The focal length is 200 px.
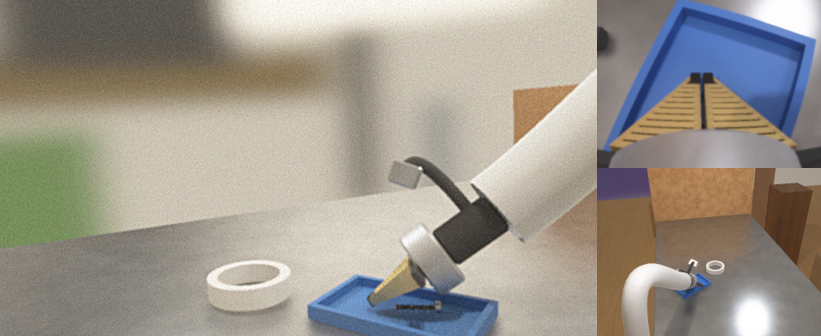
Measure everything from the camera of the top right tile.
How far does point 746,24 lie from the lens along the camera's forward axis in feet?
0.414

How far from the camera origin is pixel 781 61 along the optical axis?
12.9cm

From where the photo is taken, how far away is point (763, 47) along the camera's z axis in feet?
0.435

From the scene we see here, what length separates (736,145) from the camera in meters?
0.045

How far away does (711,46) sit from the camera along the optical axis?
0.450 ft

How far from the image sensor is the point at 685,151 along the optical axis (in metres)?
0.043

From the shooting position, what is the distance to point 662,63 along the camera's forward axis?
13.8 centimetres

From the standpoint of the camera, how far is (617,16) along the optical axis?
15.9 cm

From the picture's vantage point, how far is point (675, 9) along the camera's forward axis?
5.32 inches
